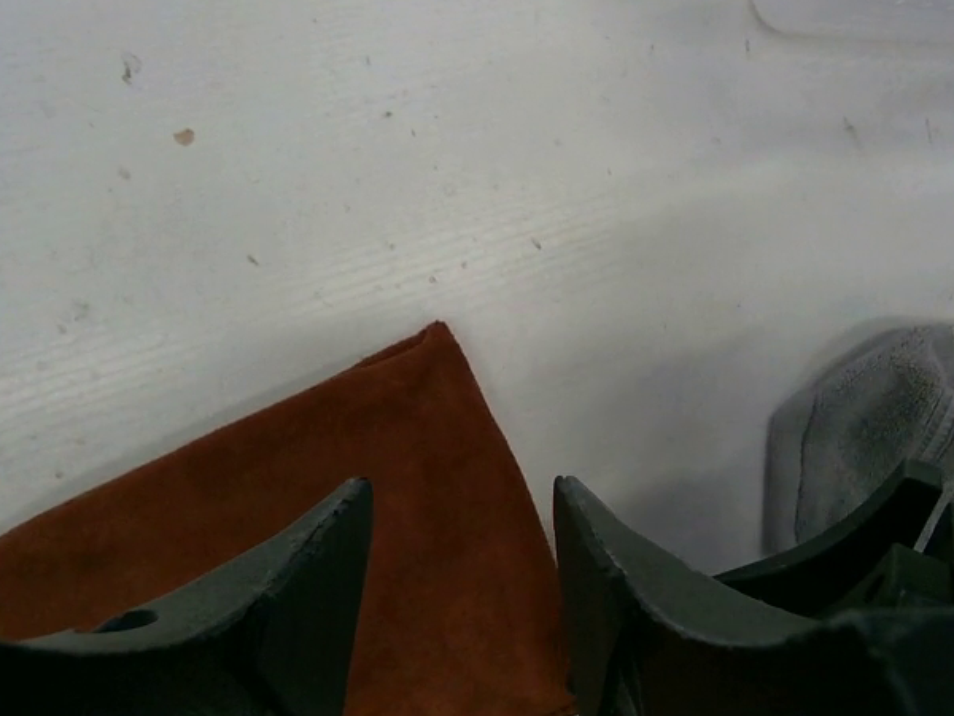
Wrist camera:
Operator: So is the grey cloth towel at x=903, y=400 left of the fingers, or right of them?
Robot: Right
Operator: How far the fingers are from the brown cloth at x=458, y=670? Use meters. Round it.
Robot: Roughly 0.12 meters
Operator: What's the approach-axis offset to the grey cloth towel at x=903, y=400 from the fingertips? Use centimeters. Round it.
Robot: Roughly 8 centimeters
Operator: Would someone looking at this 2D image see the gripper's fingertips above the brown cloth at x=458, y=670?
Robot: Yes
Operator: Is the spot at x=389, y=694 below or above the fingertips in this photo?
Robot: Below
